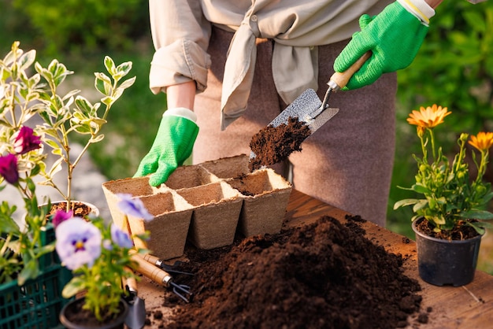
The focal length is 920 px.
(1) Seen from the camera, which is farther off, the metal trowel at (314, 105) or the black plastic flower pot at (446, 259)?
Solution: The metal trowel.
(2) Distance from camera: which is greater, the green gardening glove at (168, 148) or the pansy plant at (98, 257)?
Solution: The green gardening glove.
